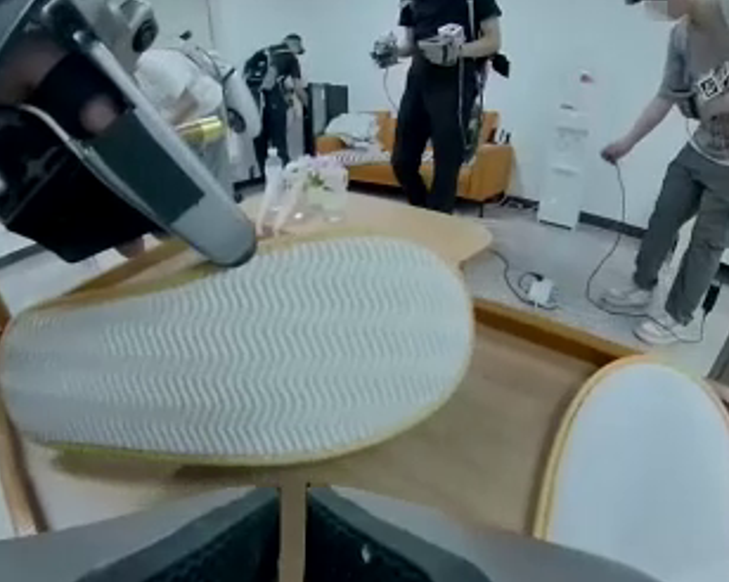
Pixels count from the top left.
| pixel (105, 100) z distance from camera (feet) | 0.3 |
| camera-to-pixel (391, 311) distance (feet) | 0.5 |
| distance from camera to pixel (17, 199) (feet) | 0.4 |
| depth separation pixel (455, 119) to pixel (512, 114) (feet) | 3.5 |
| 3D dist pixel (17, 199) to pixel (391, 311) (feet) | 0.6 |
